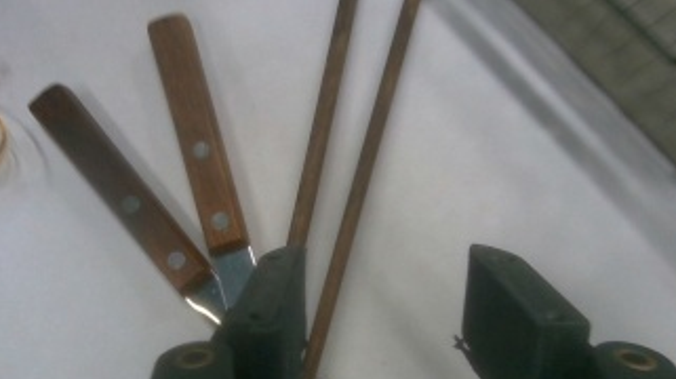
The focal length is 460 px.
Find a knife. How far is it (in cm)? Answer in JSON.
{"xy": [57, 110], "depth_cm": 16.8}
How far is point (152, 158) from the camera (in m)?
0.170
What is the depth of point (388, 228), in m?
0.158
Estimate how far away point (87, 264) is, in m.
0.163
